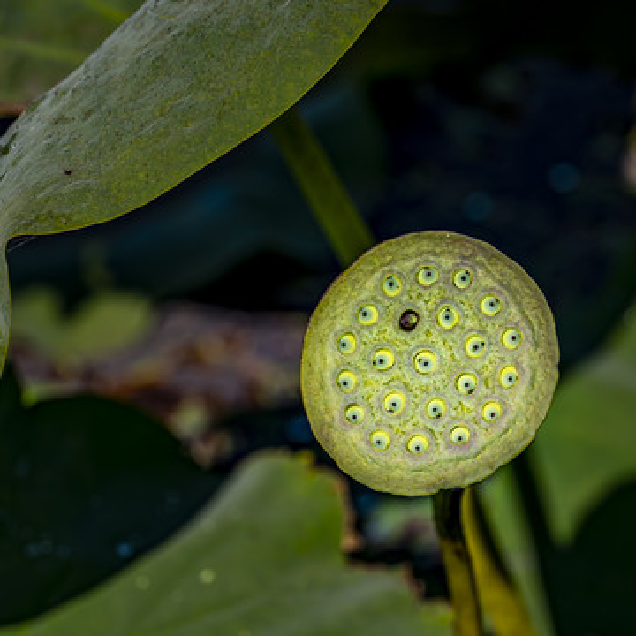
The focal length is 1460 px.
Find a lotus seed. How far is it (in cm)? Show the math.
Pixel: (430, 363)
Edges: (345, 469), (507, 260)
Apparent span = √((507 − 345)² + (469 − 260)²) = 264 px
Physical span ≈ 9.5 cm
Distance = focal length × physical span ÷ apparent span = 1460 × 9.5 ÷ 264 = 52.5 cm
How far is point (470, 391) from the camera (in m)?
0.53
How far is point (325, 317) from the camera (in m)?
0.53
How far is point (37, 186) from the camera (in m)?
0.53
